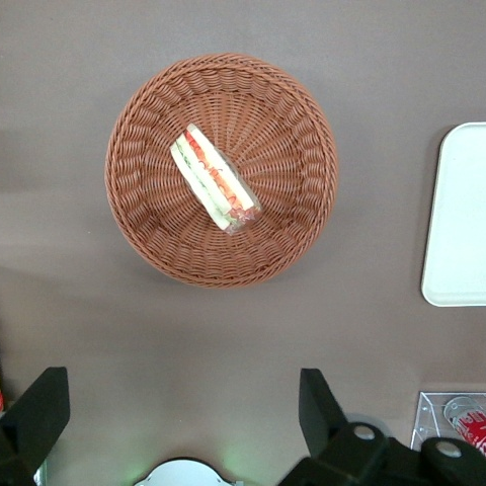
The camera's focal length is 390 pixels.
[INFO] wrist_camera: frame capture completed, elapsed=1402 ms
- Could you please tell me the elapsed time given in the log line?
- The elapsed time is 1402 ms.
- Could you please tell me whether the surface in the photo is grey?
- Yes, it is grey.
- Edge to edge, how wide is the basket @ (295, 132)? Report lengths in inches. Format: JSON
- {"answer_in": 11.5}
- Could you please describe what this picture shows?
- A view from above shows a round woven basket with a wrapped sandwich in it on a grey surface, with a white tray at the right, a red and silver can in a clear container at the lower right, and black gripper parts along the bottom edge.
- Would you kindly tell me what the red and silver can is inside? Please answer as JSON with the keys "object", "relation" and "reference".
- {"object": "red and silver can", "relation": "in", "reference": "clear container"}
